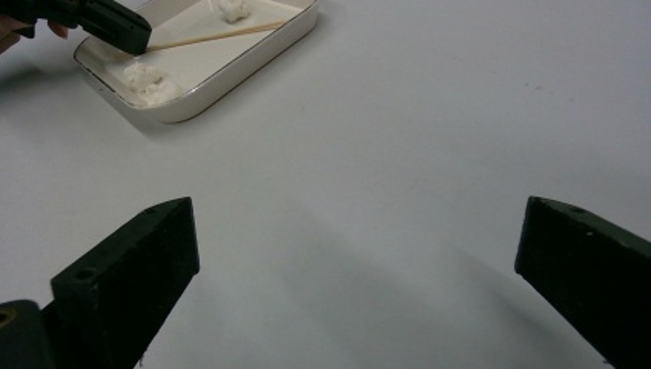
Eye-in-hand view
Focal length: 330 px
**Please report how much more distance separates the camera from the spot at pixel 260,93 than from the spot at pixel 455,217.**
about 7.3 cm

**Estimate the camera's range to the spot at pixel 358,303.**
about 11.4 cm

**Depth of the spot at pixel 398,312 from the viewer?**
about 11.0 cm

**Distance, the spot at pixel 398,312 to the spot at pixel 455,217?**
about 4.3 cm

